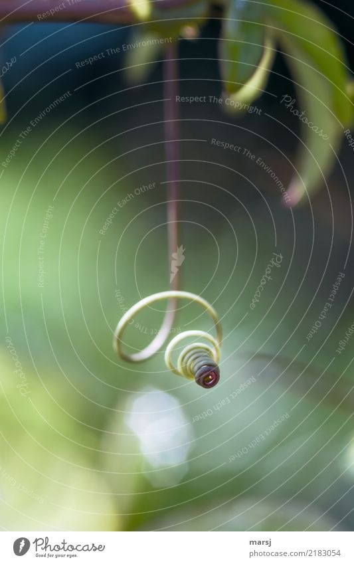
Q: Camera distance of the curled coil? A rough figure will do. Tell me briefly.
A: The camera is separated from the curled coil by 20cm.
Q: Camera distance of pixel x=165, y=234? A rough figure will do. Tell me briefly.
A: The camera is separated from pixel x=165, y=234 by 22cm.
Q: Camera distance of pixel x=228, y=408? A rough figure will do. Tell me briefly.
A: The camera is separated from pixel x=228, y=408 by 22cm.
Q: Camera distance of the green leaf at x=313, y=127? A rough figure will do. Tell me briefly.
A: The camera is separated from the green leaf at x=313, y=127 by 20cm.
